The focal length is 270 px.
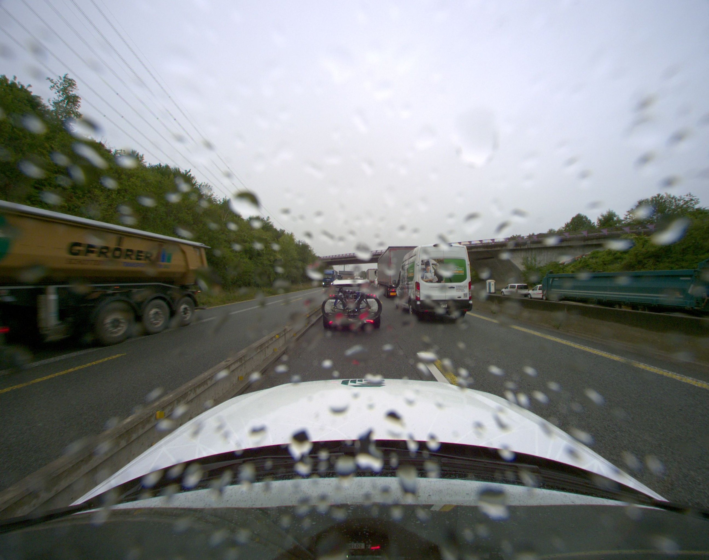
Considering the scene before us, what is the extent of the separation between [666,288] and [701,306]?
0.83m

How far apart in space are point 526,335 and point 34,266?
11.2m

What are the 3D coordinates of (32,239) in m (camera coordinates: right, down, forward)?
(-5.99, -0.70, 4.87)

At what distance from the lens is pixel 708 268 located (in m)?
7.52

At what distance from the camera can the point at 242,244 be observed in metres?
32.8

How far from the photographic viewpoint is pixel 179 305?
8857 mm

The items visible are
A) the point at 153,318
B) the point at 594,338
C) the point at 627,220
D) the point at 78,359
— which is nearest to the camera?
the point at 78,359

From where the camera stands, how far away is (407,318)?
10.0m

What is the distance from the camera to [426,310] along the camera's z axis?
8.98 metres

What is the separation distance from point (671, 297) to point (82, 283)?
1605 centimetres

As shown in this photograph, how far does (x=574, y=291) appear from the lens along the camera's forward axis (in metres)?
11.9

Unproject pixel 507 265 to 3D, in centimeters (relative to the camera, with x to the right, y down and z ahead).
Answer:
(2907, -249, 5203)

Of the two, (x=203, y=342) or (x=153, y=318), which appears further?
(x=153, y=318)

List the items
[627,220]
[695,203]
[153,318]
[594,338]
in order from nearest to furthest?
[594,338] < [153,318] < [695,203] < [627,220]

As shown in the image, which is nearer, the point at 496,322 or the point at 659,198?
the point at 496,322

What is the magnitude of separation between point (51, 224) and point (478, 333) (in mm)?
9925

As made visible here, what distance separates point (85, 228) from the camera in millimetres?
5796

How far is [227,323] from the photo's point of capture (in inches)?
381

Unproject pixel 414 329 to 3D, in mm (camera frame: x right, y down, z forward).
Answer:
(1798, 1650, 8655)

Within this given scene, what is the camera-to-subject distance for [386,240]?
19574mm

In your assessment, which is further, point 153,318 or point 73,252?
point 153,318

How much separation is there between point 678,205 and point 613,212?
8.32 metres

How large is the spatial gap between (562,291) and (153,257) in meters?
16.6
